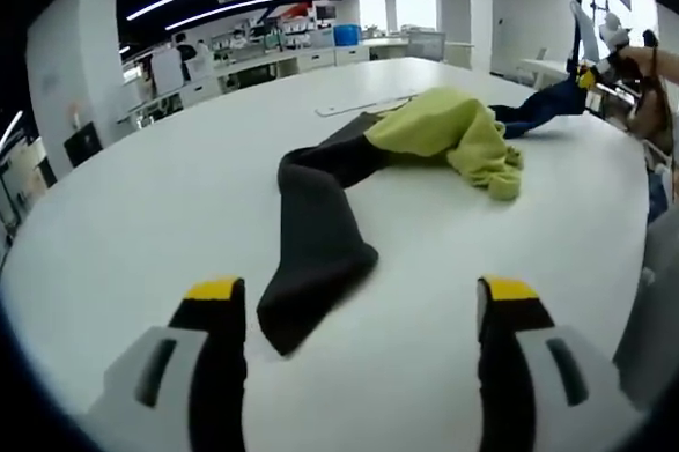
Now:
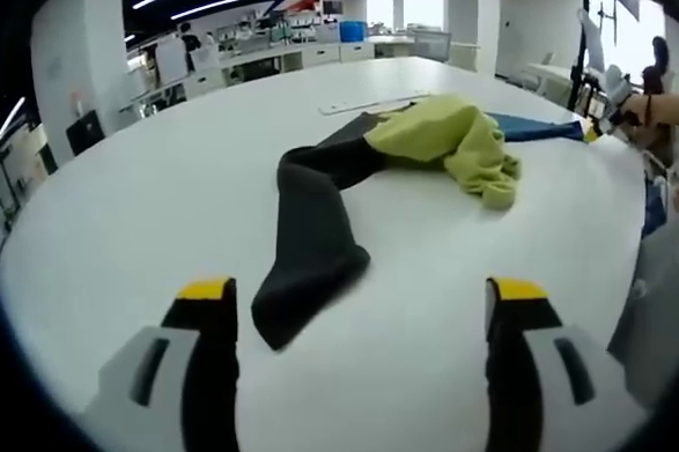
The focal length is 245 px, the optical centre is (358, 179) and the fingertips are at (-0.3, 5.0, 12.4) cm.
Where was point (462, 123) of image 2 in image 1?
[463, 116]
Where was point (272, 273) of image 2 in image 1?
[277, 275]
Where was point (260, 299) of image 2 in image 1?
[267, 302]
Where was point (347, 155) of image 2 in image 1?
[349, 153]
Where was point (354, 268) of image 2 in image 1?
[363, 267]
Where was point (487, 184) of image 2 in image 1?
[493, 175]
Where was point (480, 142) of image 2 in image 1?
[483, 135]
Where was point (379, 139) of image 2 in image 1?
[381, 135]
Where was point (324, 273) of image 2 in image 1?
[332, 272]
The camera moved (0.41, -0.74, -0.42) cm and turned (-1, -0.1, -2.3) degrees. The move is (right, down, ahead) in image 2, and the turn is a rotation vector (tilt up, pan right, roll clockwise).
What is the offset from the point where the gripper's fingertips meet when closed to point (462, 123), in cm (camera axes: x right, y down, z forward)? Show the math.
Match in image 1: (463, 116)
Lens distortion: small
Corrected for the turn = (463, 116) rotated by (1, 0.1, 2.3) degrees = (467, 116)
Disparity in y = 116 - 123 = -7 px, too small to triangulate
Depth by eye: about 26.3 cm
Right of the camera: about 12.1 cm
Down from the camera: about -6.6 cm
From the fingertips = (right, down, depth) - fingertips = (12.1, -6.6, 26.3) - (-0.3, 5.0, 12.4) = (12.4, -11.6, 13.9) cm
Is that point where the fingertips would close? no
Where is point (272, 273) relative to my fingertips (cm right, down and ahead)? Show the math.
Match in image 1: (277, 275)
Lens distortion: small
Corrected for the turn = (277, 275) rotated by (1, 0.1, 2.3) degrees = (274, 267)
Disparity in y = 267 - 273 = -6 px, too small to triangulate
Depth by eye: about 18.2 cm
Right of the camera: about -7.1 cm
Down from the camera: about 7.8 cm
From the fingertips = (right, down, depth) - fingertips = (-7.1, 7.8, 18.2) - (-0.3, 5.0, 12.4) = (-6.8, 2.8, 5.8) cm
Is that point where the fingertips would close? no
